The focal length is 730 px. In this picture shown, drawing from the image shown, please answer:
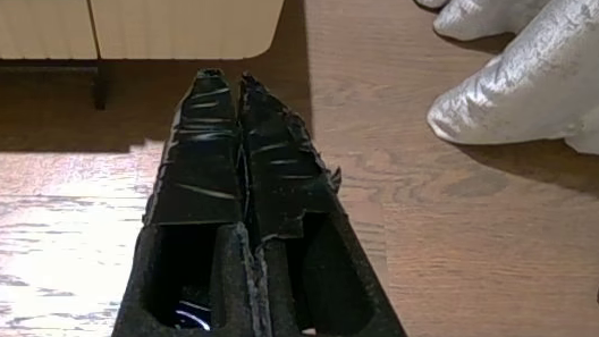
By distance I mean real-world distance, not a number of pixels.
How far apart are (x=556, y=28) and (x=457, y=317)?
12.66 inches

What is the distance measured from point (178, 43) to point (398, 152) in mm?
295

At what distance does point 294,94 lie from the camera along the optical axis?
81.8 cm

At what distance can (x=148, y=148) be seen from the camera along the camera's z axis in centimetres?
76.8

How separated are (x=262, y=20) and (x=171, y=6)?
3.24 inches

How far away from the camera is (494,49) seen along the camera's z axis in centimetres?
87.2

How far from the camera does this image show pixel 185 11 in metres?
0.583

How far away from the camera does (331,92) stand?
82.6cm

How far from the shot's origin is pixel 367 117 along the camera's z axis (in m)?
0.826

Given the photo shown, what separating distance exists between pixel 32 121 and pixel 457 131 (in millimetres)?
449

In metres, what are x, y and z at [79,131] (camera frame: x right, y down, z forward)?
(-0.236, -0.040, 0.760)

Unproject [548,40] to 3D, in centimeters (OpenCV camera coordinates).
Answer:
(19.1, -10.2, 61.6)

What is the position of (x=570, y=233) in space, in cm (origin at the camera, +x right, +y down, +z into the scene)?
(27.8, 6.7, 83.6)

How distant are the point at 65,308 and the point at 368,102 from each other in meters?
0.392

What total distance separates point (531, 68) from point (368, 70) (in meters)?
0.227

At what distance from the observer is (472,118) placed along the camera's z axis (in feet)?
2.502

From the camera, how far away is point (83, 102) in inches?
30.33

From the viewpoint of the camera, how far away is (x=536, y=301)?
0.811m
